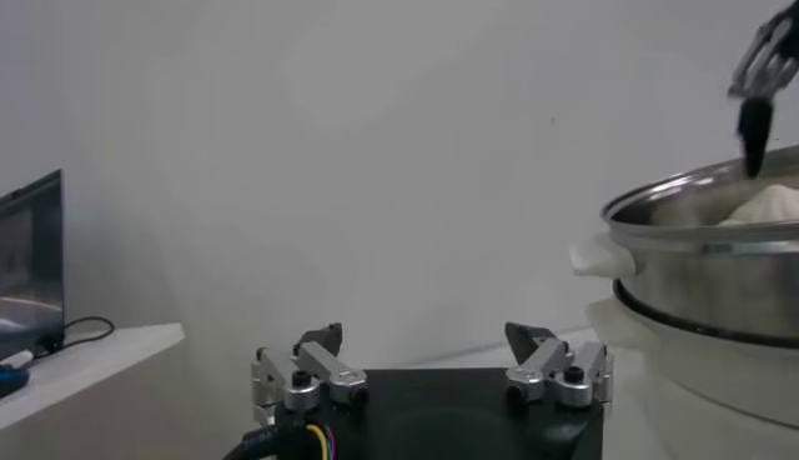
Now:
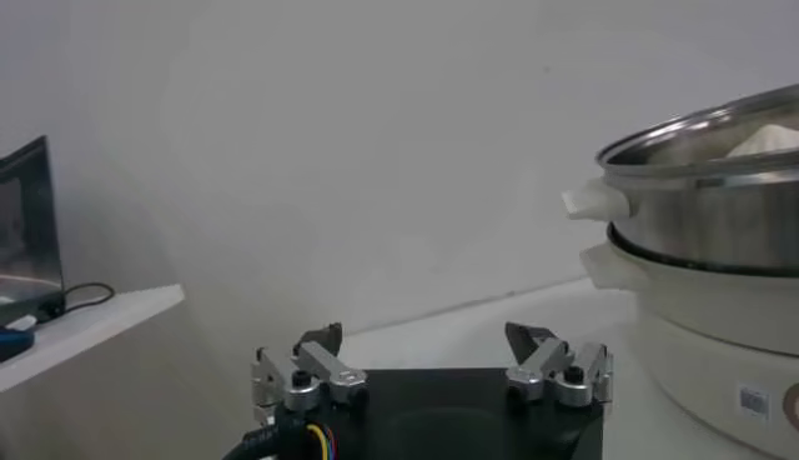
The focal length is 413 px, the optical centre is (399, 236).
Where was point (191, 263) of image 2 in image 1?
[194, 297]
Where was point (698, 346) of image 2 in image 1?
[709, 413]
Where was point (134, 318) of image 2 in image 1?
[132, 357]
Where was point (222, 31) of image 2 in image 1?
[239, 75]
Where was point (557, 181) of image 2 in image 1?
[562, 229]
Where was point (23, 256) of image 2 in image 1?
[26, 285]
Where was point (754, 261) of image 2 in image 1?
[765, 330]
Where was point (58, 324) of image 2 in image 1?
[55, 360]
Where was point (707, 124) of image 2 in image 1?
[712, 180]
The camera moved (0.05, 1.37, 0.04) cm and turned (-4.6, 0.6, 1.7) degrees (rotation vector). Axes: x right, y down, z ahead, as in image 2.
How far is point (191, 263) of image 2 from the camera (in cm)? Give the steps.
In image 1: (194, 297)
Lens distortion: small
Without the rotation = (194, 297) rotated by (4.6, -0.6, -1.7) degrees = (192, 270)
Parallax in y = 270 − 263 = 7 px, too small to triangulate
Depth ≈ 75.8 cm
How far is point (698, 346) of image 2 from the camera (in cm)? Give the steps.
In image 1: (709, 413)
Lens distortion: small
Without the rotation = (709, 413) rotated by (4.6, -0.6, -1.7) degrees = (698, 365)
Parallax in y = 365 − 346 = 19 px
Pixels from centre = 365 − 236 = 129 px
Depth = (focal length × move down − pixels from centre × move ahead) ÷ parallax = (413 × 1.37 − 129 × 0.04) ÷ 19 = (565.81 − 5.16) ÷ 19 = 560.65 ÷ 19 = 29.5 cm
